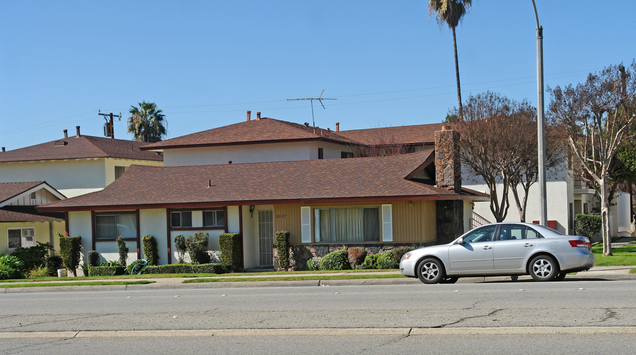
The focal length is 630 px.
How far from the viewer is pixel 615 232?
144 feet

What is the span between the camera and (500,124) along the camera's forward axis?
2748cm

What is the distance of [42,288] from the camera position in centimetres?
1941

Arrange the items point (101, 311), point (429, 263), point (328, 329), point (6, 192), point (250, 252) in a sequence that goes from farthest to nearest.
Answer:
point (6, 192), point (250, 252), point (429, 263), point (101, 311), point (328, 329)

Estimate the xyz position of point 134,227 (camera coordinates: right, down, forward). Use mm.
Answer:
(-7465, 2037, 25688)

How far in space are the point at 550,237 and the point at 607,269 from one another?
12.7 feet

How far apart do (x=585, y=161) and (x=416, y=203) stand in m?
6.85

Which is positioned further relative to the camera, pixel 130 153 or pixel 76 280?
pixel 130 153

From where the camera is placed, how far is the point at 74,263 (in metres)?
25.5

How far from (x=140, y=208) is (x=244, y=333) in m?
17.1

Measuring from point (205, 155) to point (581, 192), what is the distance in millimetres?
22415

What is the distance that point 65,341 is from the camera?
9078 mm

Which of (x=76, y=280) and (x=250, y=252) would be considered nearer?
(x=76, y=280)

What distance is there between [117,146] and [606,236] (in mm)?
29776

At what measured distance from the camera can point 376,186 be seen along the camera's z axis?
76.0 ft

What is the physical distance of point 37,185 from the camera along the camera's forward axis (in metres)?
31.7

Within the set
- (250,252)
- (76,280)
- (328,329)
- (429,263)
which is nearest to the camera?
(328,329)

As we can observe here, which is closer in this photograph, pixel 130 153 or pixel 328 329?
pixel 328 329

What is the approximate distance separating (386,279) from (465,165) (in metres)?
16.2

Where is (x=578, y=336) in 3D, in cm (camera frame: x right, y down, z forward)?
(322, 197, 782)

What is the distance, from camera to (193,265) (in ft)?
76.2

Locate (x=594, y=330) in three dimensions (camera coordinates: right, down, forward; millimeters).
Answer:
(3510, 1946, 8023)

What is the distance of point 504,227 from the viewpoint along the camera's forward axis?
15016 mm
